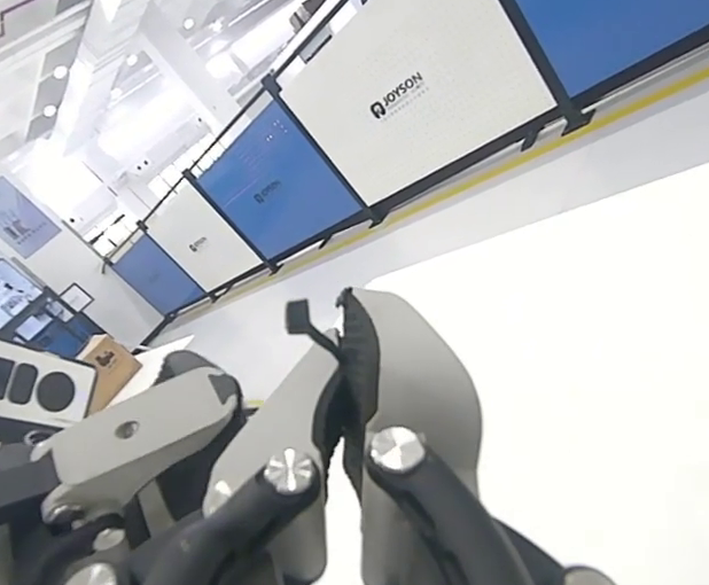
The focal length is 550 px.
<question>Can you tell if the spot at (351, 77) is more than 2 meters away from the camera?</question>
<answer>Yep</answer>
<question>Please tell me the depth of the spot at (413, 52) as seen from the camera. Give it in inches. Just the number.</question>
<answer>98.7</answer>
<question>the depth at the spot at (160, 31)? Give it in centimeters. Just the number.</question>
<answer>652.8</answer>
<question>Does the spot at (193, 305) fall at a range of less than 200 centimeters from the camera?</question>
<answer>Nope</answer>
